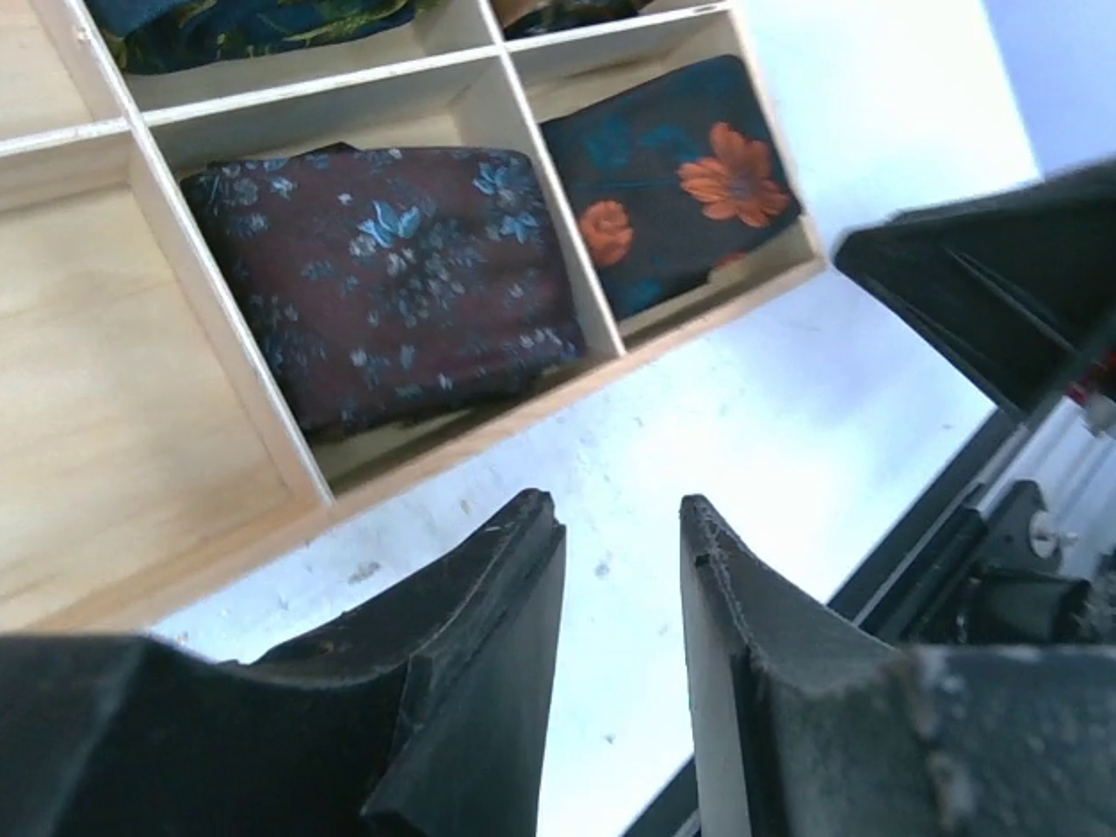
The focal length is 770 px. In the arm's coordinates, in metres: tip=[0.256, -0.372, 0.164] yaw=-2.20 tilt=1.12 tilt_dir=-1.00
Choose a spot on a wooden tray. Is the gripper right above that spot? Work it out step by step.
Wooden tray: pixel (114, 476)
Going straight down, the gripper lands at: (383, 504)
Error right in the image ≈ -0.080 m
Error up in the image ≈ 0.008 m
Image right, in the arm's axes = (cos(yaw), sin(yaw)) = (cos(-2.20), sin(-2.20)) = (-0.589, -0.808)
Image up, in the arm's axes = (-sin(yaw), cos(yaw)) = (0.808, -0.589)
Move = error right × image right + error up × image up = -0.080 × (-0.589, -0.808) + 0.008 × (0.808, -0.589) = (0.054, 0.060) m
New position = tip + move = (0.256, -0.372) + (0.054, 0.060) = (0.310, -0.312) m
Distance to move = √(0.054² + 0.060²) = 0.081 m
Lined up (within 0.02 m)? 0.081 ≥ 0.02, so no
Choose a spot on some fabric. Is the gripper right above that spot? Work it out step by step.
Fabric: pixel (387, 250)
Going straight down, the gripper lands at: (383, 504)
Error right in the image ≈ -0.024 m
Error up in the image ≈ 0.068 m
Image right, in the arm's axes = (cos(yaw), sin(yaw)) = (cos(-2.20), sin(-2.20)) = (-0.589, -0.808)
Image up, in the arm's axes = (-sin(yaw), cos(yaw)) = (0.808, -0.589)
Move = error right × image right + error up × image up = -0.024 × (-0.589, -0.808) + 0.068 × (0.808, -0.589) = (0.069, -0.021) m
New position = tip + move = (0.256, -0.372) + (0.069, -0.021) = (0.325, -0.393) m
Distance to move = √(0.069² + (-0.021)²) = 0.072 m
Lined up (within 0.02 m)? 0.072 ≥ 0.02, so no
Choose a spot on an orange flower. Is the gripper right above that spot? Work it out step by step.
Orange flower: pixel (737, 191)
Going straight down, the gripper lands at: (383, 504)
Error right in the image ≈ 0.099 m
Error up in the image ≈ 0.113 m
Image right, in the arm's axes = (cos(yaw), sin(yaw)) = (cos(-2.20), sin(-2.20)) = (-0.589, -0.808)
Image up, in the arm's axes = (-sin(yaw), cos(yaw)) = (0.808, -0.589)
Move = error right × image right + error up × image up = 0.099 × (-0.589, -0.808) + 0.113 × (0.808, -0.589) = (0.033, -0.147) m
New position = tip + move = (0.256, -0.372) + (0.033, -0.147) = (0.289, -0.519) m
Distance to move = √(0.033² + (-0.147)²) = 0.151 m
Lined up (within 0.02 m)? 0.151 ≥ 0.02, so no
